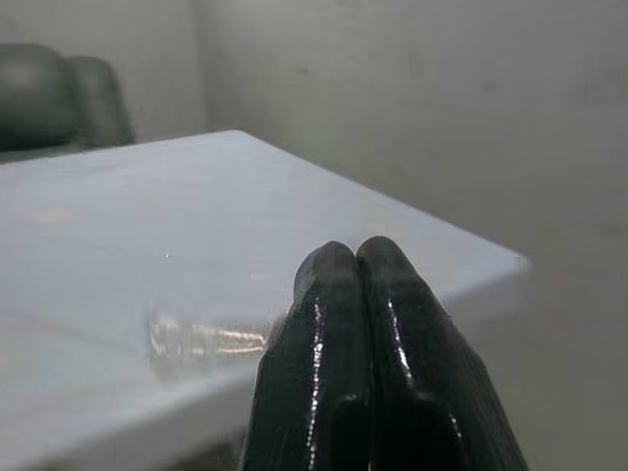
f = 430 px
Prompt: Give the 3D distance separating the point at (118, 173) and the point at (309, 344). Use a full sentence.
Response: The actual distance between the point at (118, 173) and the point at (309, 344) is close to 86.8 cm.

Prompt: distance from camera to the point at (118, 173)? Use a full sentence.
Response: The distance from the camera to the point at (118, 173) comes out to 83.2 cm.

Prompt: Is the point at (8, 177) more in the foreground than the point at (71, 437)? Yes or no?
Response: No

